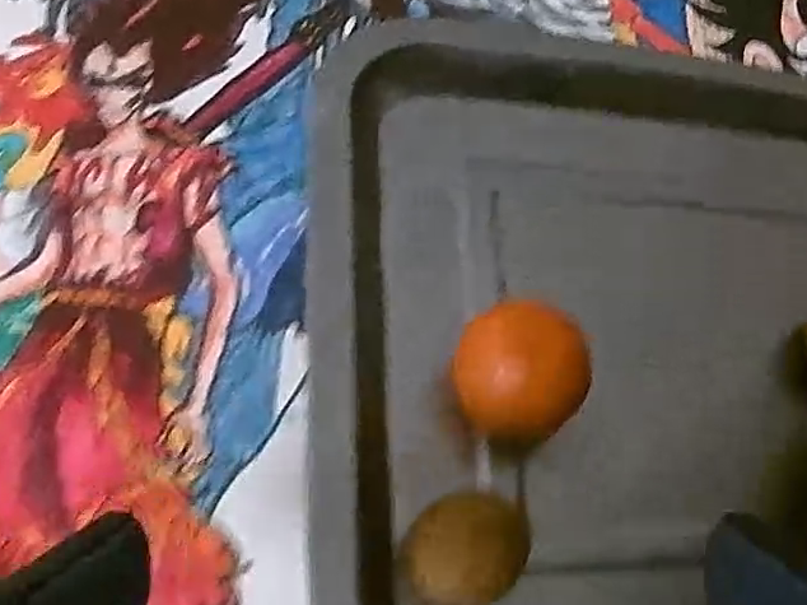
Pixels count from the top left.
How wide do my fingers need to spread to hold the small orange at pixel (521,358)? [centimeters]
roughly 3.5 cm
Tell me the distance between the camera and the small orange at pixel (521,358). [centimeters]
roughly 22.2 cm
